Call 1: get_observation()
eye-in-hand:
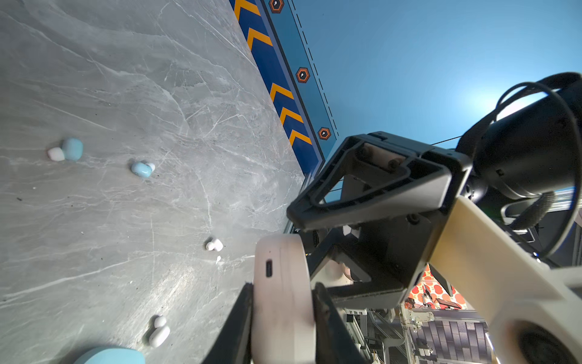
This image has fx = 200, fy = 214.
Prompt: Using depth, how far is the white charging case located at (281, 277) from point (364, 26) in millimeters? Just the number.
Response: 686

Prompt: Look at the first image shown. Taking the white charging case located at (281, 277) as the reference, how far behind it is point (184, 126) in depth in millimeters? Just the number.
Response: 253

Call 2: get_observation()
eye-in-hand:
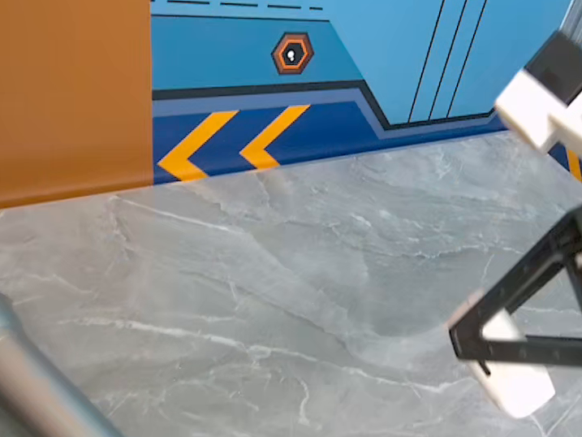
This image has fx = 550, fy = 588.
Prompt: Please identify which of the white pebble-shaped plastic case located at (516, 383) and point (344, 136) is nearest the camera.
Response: white pebble-shaped plastic case located at (516, 383)

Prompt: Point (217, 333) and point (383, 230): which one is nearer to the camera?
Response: point (217, 333)

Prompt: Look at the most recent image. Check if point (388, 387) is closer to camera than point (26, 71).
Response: yes

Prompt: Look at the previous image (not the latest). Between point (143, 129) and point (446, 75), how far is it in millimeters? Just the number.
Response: 736

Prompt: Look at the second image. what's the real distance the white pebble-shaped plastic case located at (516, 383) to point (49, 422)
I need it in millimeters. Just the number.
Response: 268

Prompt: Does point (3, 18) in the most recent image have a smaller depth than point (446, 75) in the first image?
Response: yes

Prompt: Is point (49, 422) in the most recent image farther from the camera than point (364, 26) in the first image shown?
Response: no

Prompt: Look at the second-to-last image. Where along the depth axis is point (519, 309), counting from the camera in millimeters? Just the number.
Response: 94

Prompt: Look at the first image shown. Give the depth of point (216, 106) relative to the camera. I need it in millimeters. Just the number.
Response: 423

